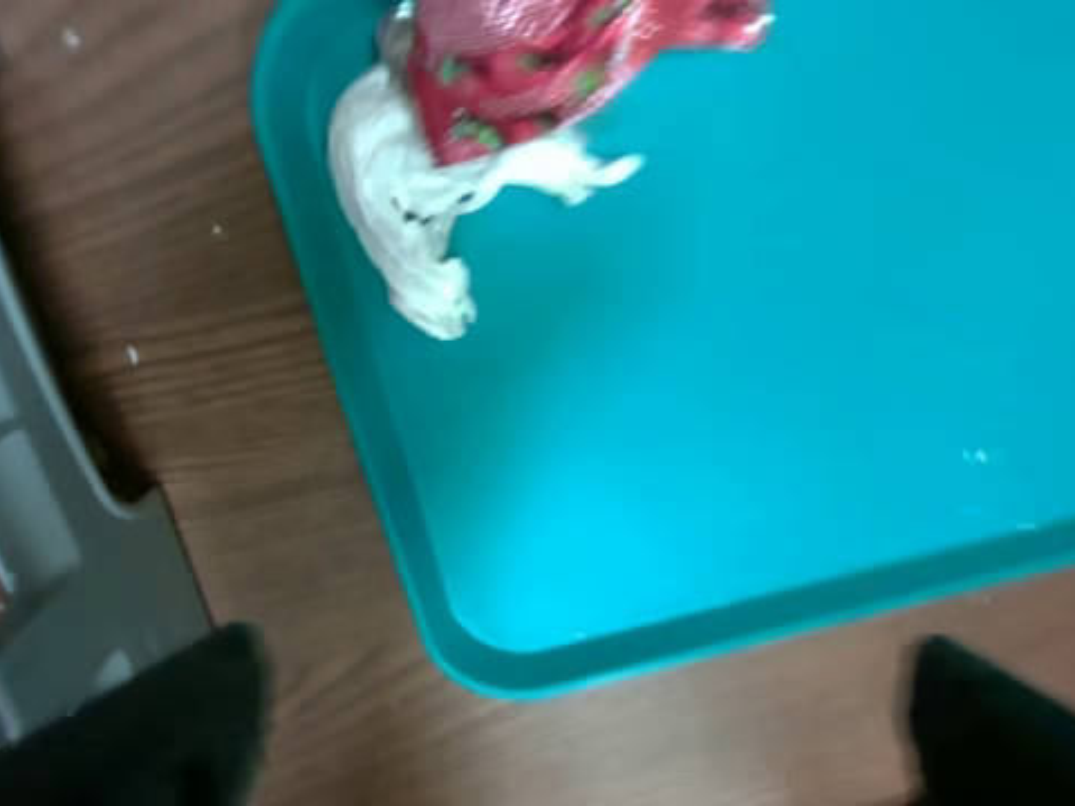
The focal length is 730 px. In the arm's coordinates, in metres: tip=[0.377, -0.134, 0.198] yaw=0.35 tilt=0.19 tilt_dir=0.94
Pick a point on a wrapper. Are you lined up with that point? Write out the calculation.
Wrapper: at (567, 45)
Spot straight below the gripper: (505, 314)
Offset right in the image ≈ 0.021 m
Offset up in the image ≈ 0.092 m
Image right, in the arm's axes = (cos(yaw), sin(yaw)) = (cos(0.35), sin(0.35)) = (0.939, 0.343)
Image up, in the arm's axes = (-sin(yaw), cos(yaw)) = (-0.343, 0.939)
Move = offset right × image right + offset up × image up = 0.021 × (0.939, 0.343) + 0.092 × (-0.343, 0.939) = (-0.012, 0.094) m
Target = tip + move = (0.377, -0.134) + (-0.012, 0.094) = (0.365, -0.040) m
Distance to move = √((-0.012)² + 0.094²) = 0.095 m
Lined up (within 0.02 m)? 0.095 ≥ 0.02, so no
